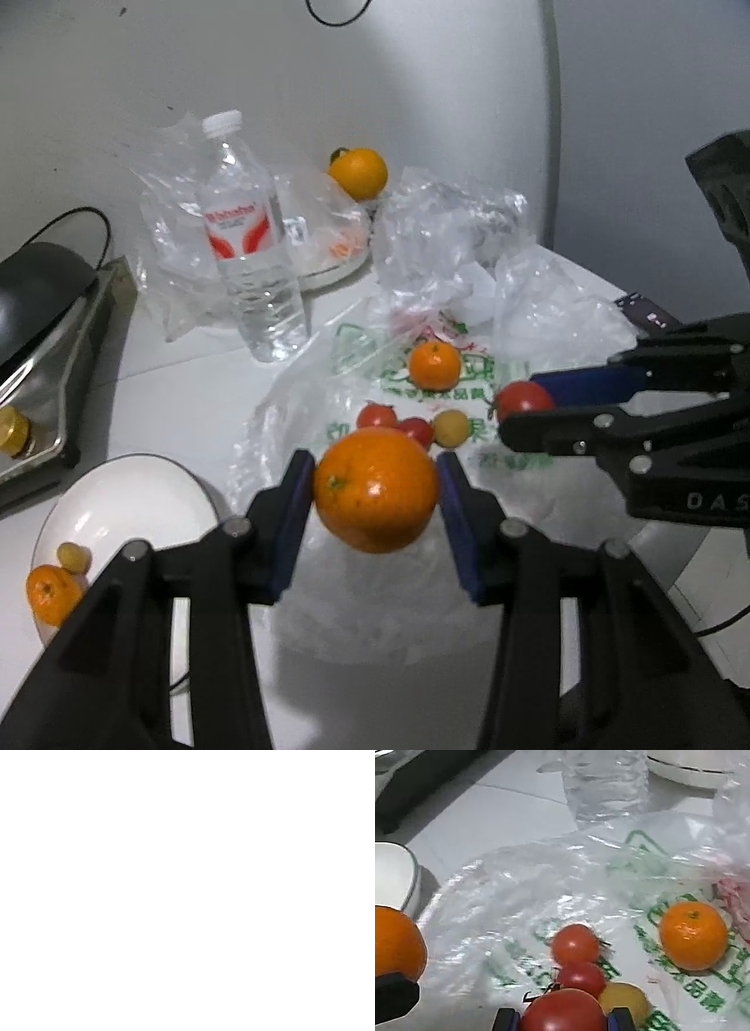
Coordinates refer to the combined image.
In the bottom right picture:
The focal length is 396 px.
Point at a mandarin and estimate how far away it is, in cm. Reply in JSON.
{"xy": [693, 935], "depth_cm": 20.4}
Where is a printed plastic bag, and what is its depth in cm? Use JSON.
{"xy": [703, 1002], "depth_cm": 20.5}
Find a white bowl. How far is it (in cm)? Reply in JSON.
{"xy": [376, 868], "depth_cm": 33.2}
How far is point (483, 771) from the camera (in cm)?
49.1
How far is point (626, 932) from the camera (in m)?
0.249
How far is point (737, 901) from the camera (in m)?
0.216
